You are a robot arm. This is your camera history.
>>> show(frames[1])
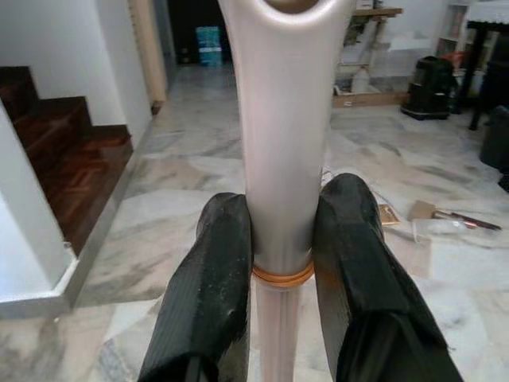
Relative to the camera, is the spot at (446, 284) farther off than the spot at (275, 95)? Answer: Yes.
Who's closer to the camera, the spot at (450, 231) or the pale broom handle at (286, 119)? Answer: The pale broom handle at (286, 119).
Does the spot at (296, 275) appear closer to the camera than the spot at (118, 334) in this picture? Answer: Yes.
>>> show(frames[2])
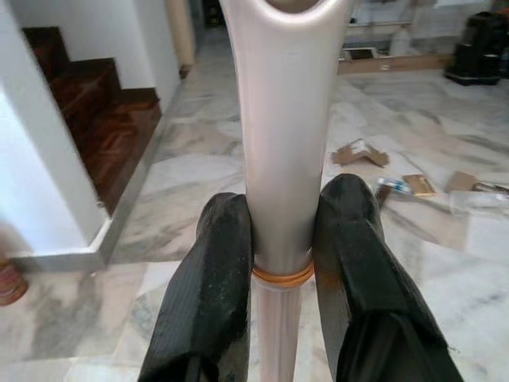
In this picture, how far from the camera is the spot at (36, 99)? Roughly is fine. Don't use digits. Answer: Thirty-two inches.
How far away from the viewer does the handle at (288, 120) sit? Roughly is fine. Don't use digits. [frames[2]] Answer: Three inches.
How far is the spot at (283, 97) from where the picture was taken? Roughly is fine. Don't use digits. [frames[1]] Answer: Three inches.
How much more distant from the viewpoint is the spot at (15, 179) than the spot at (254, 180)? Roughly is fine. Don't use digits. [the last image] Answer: Thirty-one inches.
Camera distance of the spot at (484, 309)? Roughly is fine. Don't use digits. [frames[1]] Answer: Thirty-nine inches.
